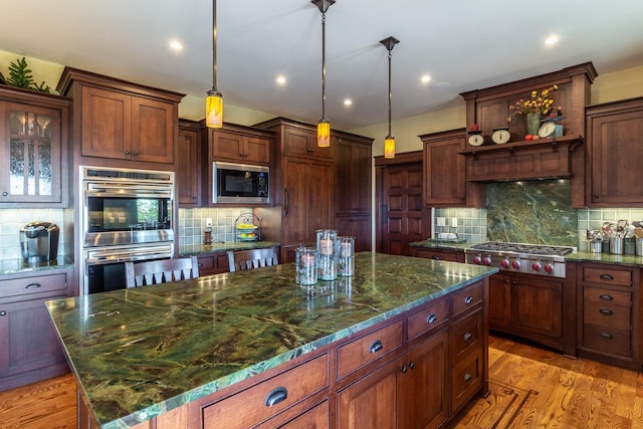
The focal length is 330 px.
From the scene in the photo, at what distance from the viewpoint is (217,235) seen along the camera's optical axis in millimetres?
4414

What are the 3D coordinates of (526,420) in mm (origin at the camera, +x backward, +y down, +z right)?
(-2189, 1347, 1344)

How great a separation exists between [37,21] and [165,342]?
2.77 m

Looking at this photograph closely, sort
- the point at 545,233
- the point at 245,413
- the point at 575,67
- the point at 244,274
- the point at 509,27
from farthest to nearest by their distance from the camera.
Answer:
the point at 545,233 > the point at 575,67 > the point at 509,27 > the point at 244,274 > the point at 245,413

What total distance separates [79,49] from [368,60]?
8.42ft

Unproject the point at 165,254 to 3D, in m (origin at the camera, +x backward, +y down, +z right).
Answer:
(-3.32, 0.40, -1.55)

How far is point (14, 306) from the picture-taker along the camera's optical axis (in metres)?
2.57

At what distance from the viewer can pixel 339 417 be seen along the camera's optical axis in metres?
1.29

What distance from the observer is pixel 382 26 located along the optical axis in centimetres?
259

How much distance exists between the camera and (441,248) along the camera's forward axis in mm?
3930

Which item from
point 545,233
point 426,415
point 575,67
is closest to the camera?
point 426,415

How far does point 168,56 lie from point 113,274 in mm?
2049

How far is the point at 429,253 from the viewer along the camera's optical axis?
4086mm

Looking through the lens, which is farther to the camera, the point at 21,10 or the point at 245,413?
the point at 21,10

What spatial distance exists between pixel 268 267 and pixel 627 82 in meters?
3.96

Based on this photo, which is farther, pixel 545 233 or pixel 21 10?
pixel 545 233

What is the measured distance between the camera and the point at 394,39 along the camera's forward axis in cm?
276

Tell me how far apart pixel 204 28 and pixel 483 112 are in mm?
3104

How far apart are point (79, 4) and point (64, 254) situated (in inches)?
86.9

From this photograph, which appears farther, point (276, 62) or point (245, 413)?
point (276, 62)

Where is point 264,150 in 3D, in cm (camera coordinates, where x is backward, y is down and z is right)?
(-439, -84, -74)

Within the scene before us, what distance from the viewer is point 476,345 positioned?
227cm

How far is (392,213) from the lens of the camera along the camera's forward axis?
544cm
